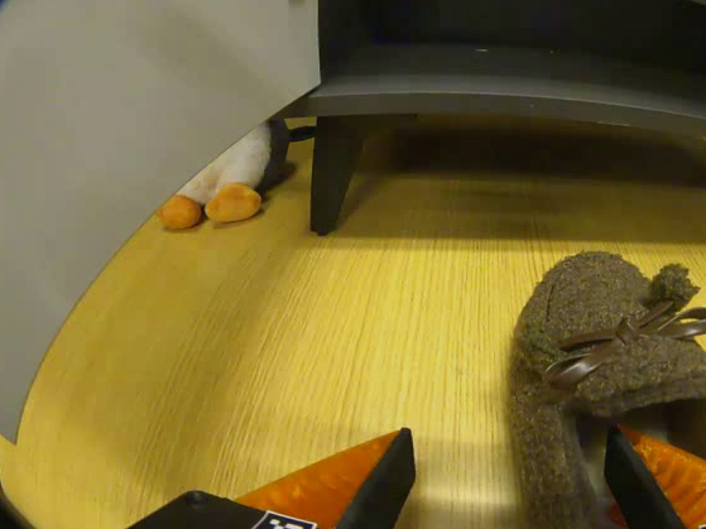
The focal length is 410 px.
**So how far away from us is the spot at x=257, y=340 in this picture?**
24.7 cm

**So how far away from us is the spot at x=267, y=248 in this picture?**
31.9 cm

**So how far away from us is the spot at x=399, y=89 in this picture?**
22.2 cm

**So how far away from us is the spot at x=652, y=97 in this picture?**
19.1 cm

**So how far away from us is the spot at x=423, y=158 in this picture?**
38.9 cm

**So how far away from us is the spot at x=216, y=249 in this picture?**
33.3 cm

